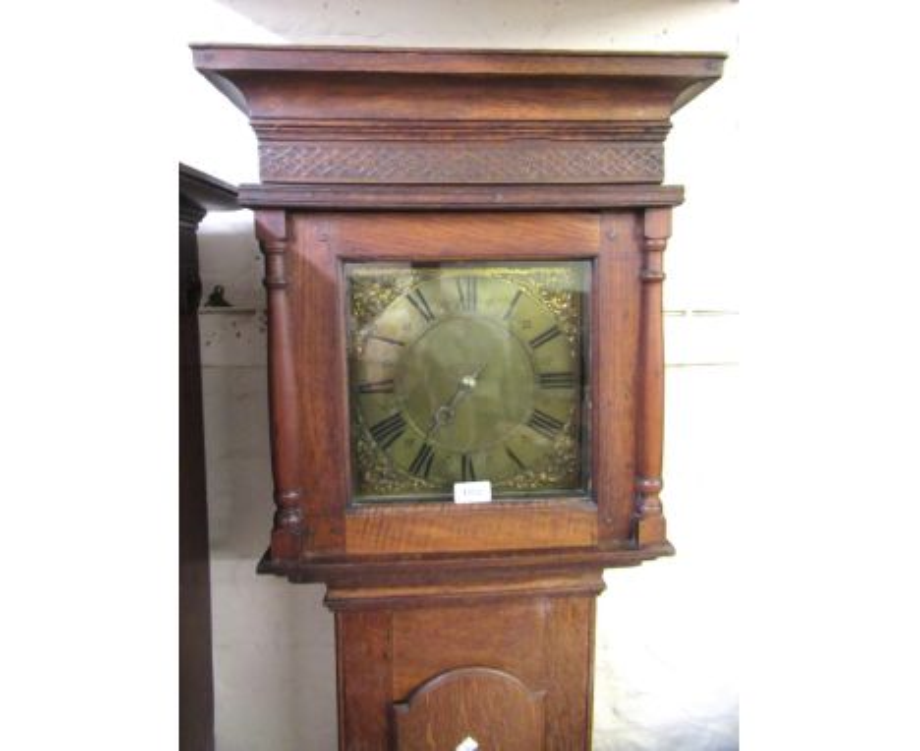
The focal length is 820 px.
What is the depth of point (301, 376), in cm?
92.2
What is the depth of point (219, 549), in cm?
125.7
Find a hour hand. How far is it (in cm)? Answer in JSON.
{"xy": [455, 400], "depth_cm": 95.2}
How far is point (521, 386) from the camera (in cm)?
95.9
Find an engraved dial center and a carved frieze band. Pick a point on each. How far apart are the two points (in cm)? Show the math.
Engraved dial center: at (466, 382), depth ≈ 95.1 cm
Carved frieze band: at (460, 160), depth ≈ 90.6 cm
Difference in the image plane ≈ 24.5 cm
Depth difference = 95.1 - 90.6 = 4.5 cm
Total distance = √(difference in the image plane² + depth difference²) = √(24.5² + 4.5²) = 24.9 cm
